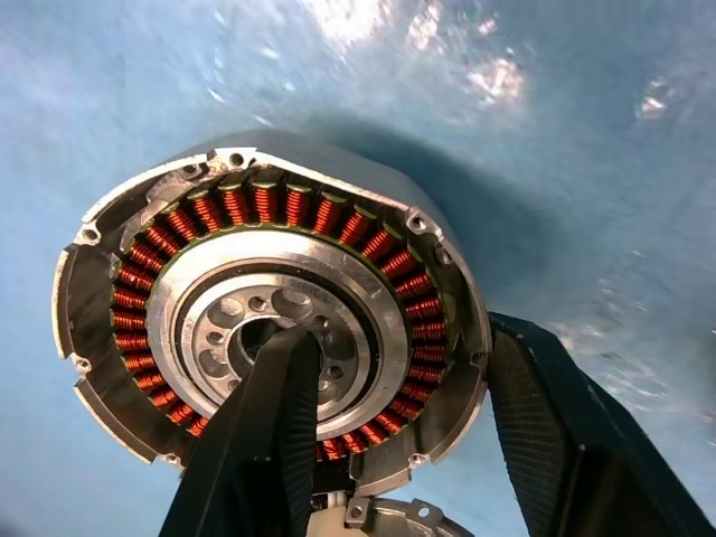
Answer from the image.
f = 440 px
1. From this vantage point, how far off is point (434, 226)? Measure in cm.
roughly 8.6 cm
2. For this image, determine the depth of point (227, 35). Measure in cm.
roughly 10.9 cm
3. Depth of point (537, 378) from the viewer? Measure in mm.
roughly 77 mm
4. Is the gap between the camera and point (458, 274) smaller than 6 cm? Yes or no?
no
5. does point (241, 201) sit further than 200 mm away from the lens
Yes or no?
no
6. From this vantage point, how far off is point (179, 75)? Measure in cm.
roughly 11.9 cm
